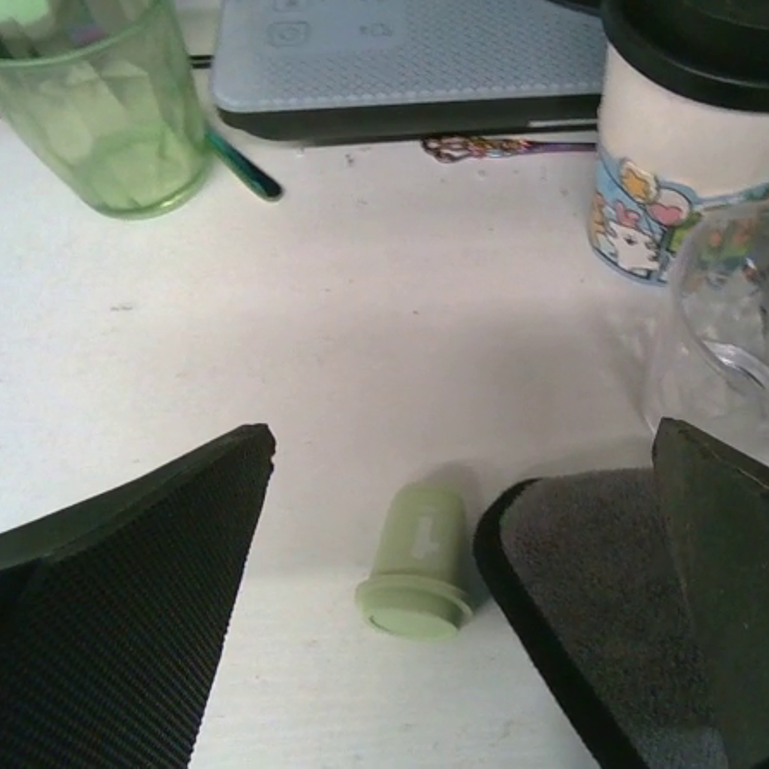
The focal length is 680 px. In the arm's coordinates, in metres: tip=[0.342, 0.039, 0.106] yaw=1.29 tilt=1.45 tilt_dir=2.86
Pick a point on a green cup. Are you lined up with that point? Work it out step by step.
Green cup: pixel (62, 30)
Where the gripper would land if lowered vertically: (448, 541)
Gap right in the picture ≈ -0.166 m
Gap up in the picture ≈ 0.210 m
Picture right, in the arm's axes = (cos(yaw), sin(yaw)) = (cos(1.29), sin(1.29)) = (0.277, 0.961)
Picture up, in the arm's axes = (-sin(yaw), cos(yaw)) = (-0.961, 0.277)
Move = gap right × picture right + gap up × picture up = -0.166 × (0.277, 0.961) + 0.210 × (-0.961, 0.277) = (-0.248, -0.101) m
Goal = tip + move = (0.342, 0.039) + (-0.248, -0.101) = (0.094, -0.062) m
Length of the move = √((-0.248)² + (-0.101)²) = 0.268 m
Lined up (within 0.02 m)? 0.268 ≥ 0.02, so no
